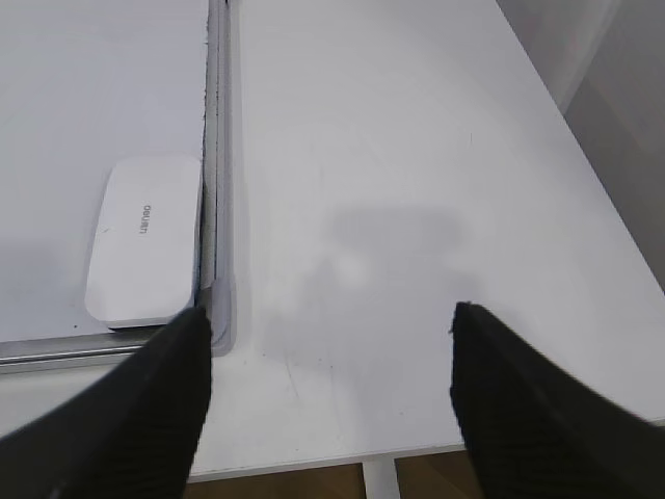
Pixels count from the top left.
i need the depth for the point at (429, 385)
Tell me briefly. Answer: Somewhere near 0.315 meters.
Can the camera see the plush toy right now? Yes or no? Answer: no
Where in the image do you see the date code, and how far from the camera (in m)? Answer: No date code in view, so I can't say.
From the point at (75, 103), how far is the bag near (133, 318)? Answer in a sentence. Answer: I can't find the bag in this picture.
